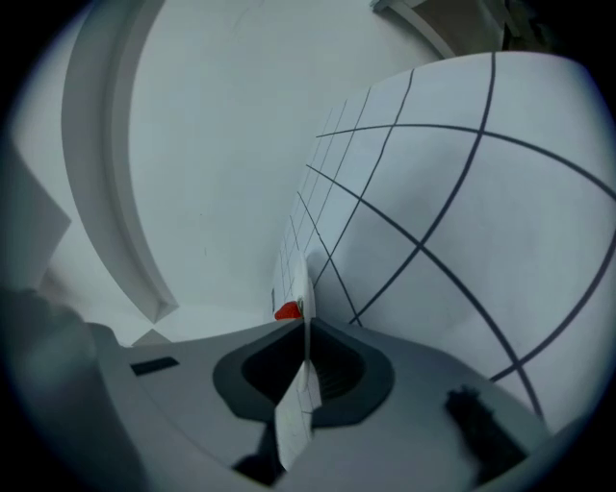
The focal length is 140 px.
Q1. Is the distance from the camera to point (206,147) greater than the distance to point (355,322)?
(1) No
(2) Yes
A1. 2

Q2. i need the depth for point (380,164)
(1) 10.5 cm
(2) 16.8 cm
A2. 1

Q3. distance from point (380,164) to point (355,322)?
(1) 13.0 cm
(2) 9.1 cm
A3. 1

